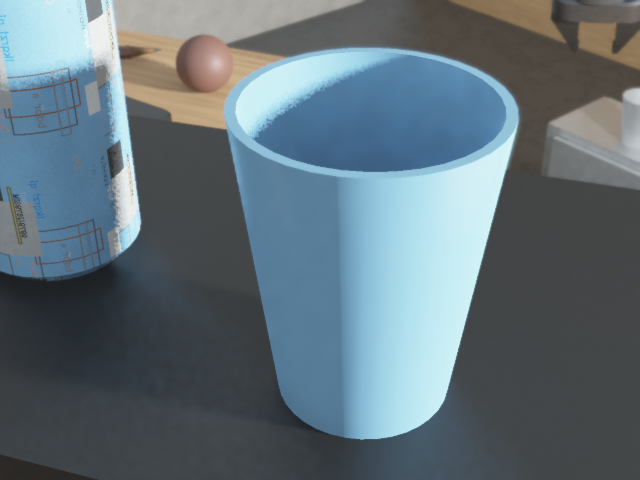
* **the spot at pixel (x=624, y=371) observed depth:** 30.1 centimeters
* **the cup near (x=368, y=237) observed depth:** 22.6 centimeters
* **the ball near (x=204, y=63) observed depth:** 64.1 centimeters
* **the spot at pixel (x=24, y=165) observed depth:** 30.8 centimeters
